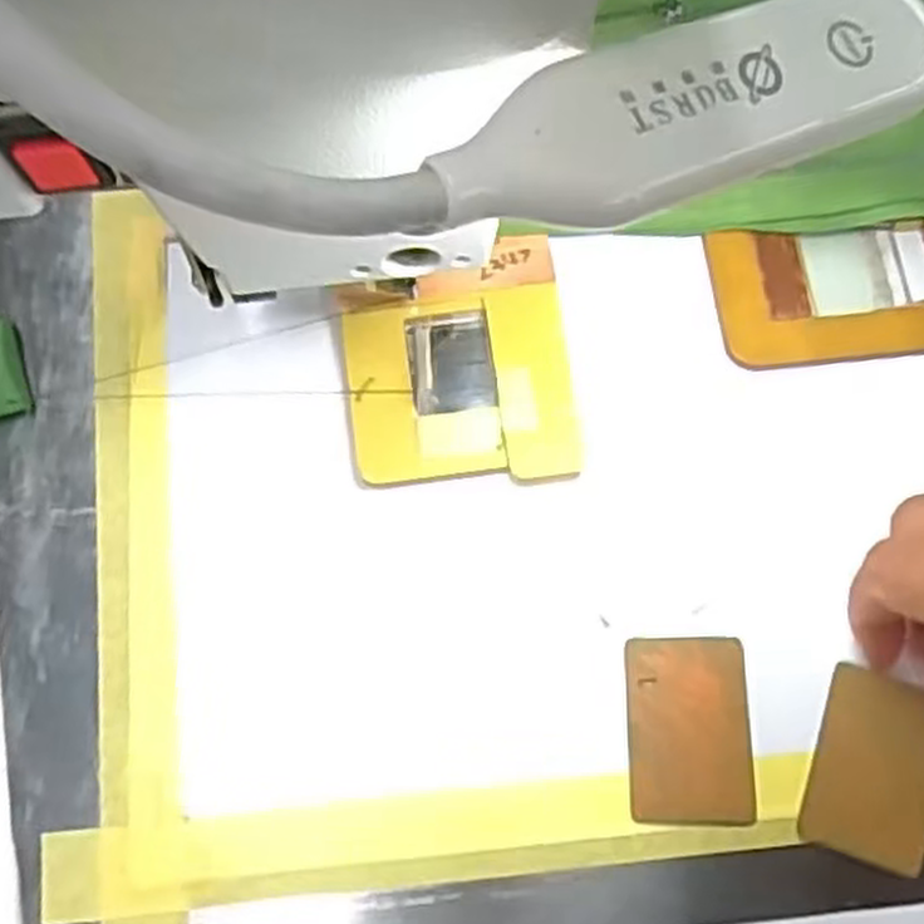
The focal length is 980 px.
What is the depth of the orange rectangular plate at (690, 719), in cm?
28.6
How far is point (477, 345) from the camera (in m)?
0.308
